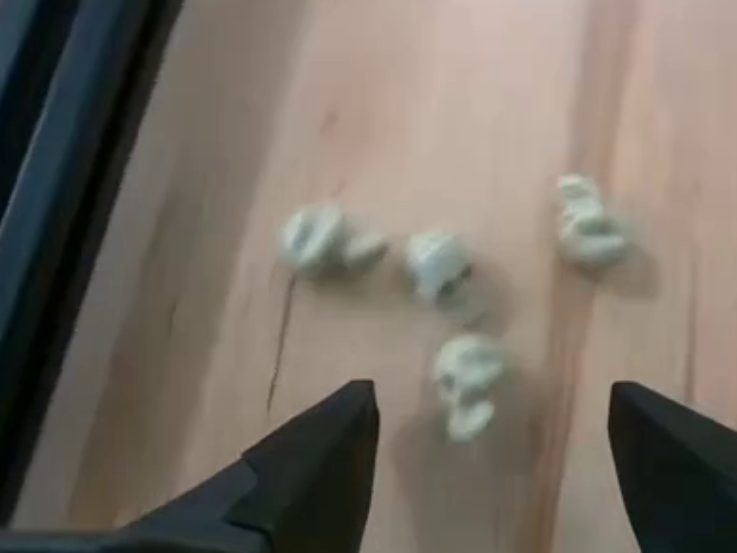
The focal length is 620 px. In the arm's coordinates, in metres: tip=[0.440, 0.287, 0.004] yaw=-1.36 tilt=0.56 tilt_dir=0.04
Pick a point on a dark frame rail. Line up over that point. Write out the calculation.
Dark frame rail: at (16, 245)
Going straight down, the gripper lands at: (494, 414)
Gap right in the picture ≈ -0.083 m
Gap up in the picture ≈ 0.027 m
Picture right, in the arm's axes = (cos(yaw), sin(yaw)) = (cos(-1.36), sin(-1.36)) = (0.209, -0.978)
Picture up, in the arm's axes = (-sin(yaw), cos(yaw)) = (0.978, 0.209)
Move = gap right * picture right + gap up * picture up = -0.083 * (0.209, -0.978) + 0.027 * (0.978, 0.209) = (0.009, 0.087) m
Target = tip + move = (0.440, 0.287) + (0.009, 0.087) = (0.449, 0.374) m
Length of the move = sqrt(0.009^2 + 0.087^2) = 0.087 m
Lined up already (within 0.02 m)? 0.087 >= 0.02, so no
